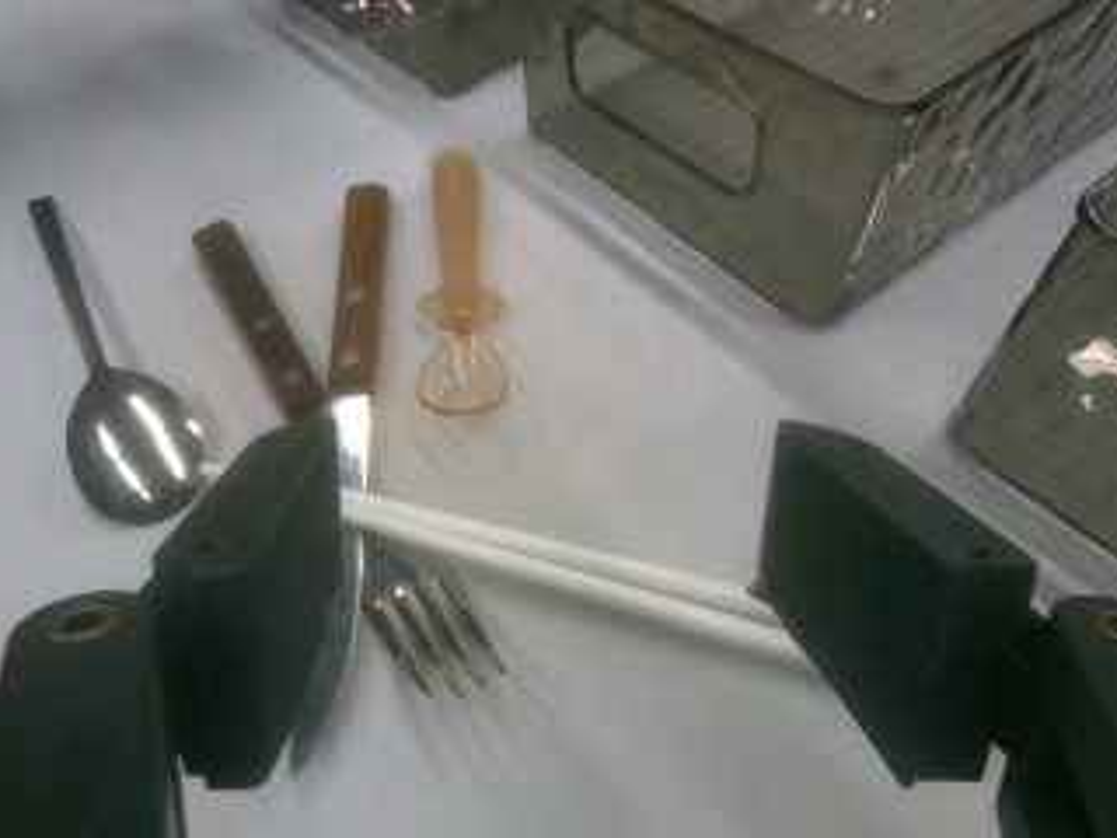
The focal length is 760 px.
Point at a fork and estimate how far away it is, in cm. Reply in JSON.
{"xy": [420, 616], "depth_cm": 19.2}
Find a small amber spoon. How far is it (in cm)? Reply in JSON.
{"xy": [462, 378], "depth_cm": 23.7}
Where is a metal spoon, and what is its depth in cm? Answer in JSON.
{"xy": [134, 438], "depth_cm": 22.3}
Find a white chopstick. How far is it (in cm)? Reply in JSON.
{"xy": [682, 602], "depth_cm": 18.8}
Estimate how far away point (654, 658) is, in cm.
18.2
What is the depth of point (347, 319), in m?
0.242
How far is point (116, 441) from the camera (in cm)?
22.2
